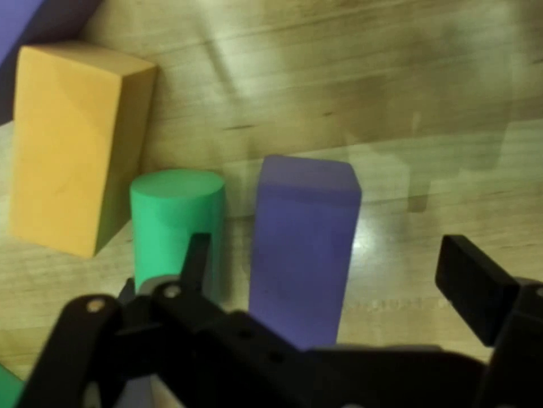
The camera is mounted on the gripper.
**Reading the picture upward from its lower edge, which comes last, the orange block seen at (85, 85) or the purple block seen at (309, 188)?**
The orange block.

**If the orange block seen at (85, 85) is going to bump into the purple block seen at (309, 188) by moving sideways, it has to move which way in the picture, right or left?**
Right.

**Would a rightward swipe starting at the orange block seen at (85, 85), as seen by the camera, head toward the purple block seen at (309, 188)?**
Yes.

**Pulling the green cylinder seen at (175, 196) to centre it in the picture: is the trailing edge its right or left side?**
Left.

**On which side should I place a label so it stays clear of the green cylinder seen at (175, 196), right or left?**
Right.

